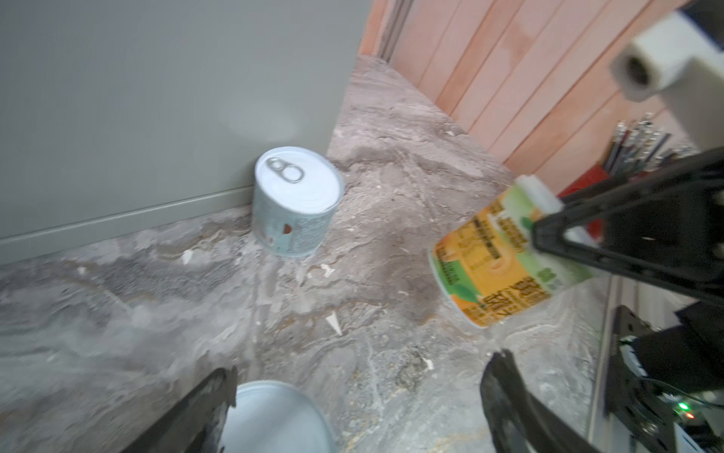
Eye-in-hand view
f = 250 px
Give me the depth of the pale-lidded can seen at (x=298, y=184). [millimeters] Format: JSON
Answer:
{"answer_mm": 215}
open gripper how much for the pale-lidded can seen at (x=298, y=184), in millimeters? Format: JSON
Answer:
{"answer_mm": 69}
